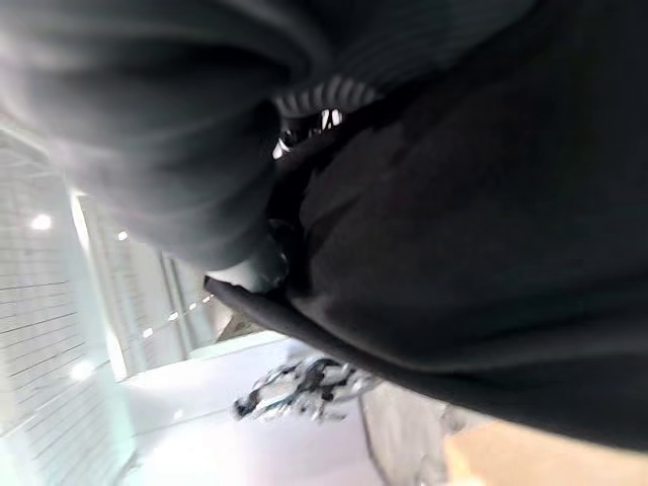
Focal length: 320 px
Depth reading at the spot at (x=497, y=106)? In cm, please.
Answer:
8.3 cm
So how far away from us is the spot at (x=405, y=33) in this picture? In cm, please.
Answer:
6.7 cm
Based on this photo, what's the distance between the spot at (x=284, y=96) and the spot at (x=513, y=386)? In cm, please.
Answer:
8.7 cm
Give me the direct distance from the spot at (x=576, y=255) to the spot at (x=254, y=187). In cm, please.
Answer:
7.2 cm
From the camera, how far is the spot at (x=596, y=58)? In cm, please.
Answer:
6.7 cm
